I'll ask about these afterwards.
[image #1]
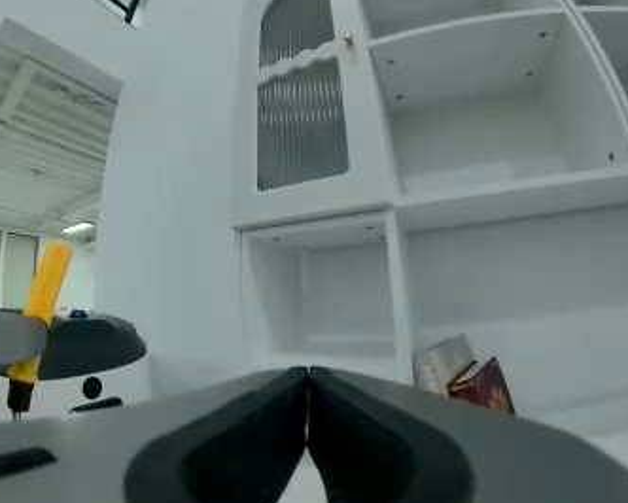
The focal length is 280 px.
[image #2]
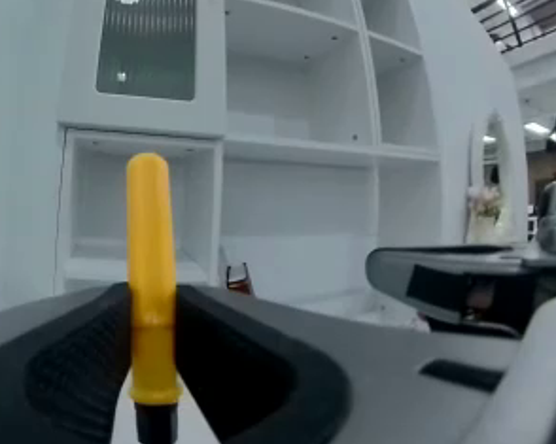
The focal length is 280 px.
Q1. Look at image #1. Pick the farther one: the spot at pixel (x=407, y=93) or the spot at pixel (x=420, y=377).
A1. The spot at pixel (x=407, y=93).

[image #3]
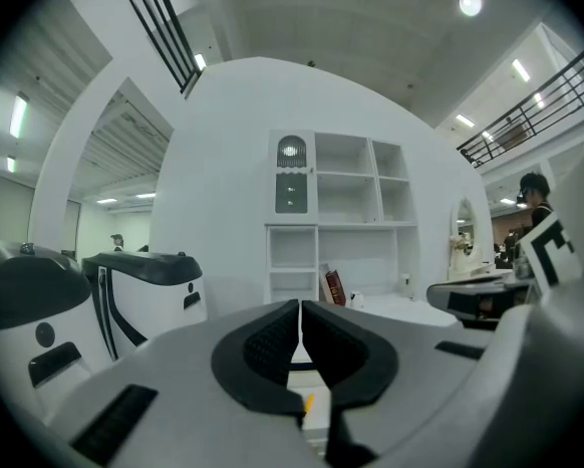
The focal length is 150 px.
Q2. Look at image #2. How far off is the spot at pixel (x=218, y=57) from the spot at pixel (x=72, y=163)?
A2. Approx. 13.5 inches.

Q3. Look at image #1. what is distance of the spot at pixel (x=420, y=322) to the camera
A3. Approx. 24.9 inches.

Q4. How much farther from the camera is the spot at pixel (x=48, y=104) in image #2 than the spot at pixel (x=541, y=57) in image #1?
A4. 2.7 inches.

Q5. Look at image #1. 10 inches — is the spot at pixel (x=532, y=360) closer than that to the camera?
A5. No.

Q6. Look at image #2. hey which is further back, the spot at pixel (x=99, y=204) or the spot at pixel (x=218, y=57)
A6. The spot at pixel (x=99, y=204).

